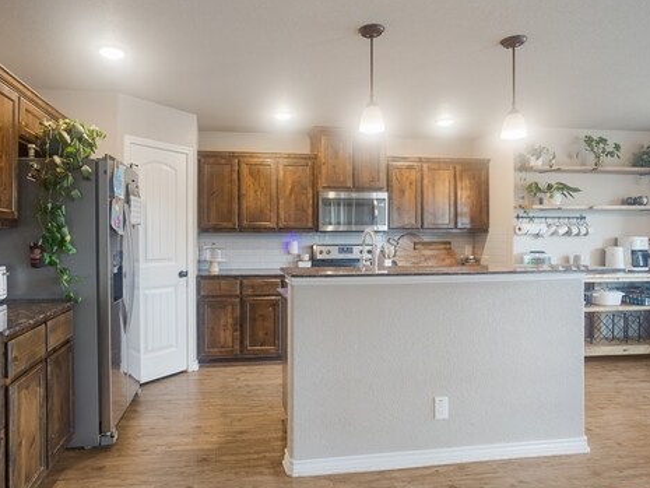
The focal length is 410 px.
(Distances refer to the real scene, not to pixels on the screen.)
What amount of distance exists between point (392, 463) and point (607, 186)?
176 inches

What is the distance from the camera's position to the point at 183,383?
11.7 ft

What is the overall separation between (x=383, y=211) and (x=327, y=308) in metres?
2.68

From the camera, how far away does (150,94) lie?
10.9 ft

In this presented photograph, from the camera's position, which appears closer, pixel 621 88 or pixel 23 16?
pixel 23 16

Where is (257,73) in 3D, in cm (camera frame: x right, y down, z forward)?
(-51, -126, 298)

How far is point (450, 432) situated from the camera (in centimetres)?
252

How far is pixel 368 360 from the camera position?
93.7 inches

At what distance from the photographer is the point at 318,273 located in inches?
90.7

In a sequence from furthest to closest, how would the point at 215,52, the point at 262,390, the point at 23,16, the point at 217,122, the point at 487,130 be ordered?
the point at 487,130
the point at 217,122
the point at 262,390
the point at 215,52
the point at 23,16

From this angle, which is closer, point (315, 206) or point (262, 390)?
point (262, 390)

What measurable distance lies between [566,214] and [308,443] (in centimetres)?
424

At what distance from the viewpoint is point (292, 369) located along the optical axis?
7.48 feet

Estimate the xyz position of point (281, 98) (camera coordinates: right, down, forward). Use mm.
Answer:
(-393, -1275, 3562)

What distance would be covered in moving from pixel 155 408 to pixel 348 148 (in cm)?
322

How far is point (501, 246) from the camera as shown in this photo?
5.02 m

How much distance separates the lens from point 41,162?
2.31 m

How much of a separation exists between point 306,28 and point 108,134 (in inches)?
77.4

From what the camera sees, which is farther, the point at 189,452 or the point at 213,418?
the point at 213,418

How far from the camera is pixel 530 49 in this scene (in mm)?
2802

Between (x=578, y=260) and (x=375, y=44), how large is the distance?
3.84 metres

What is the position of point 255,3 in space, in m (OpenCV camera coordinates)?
(-0.37, -1.24, 2.07)

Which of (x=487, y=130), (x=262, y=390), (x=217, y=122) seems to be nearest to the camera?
(x=262, y=390)
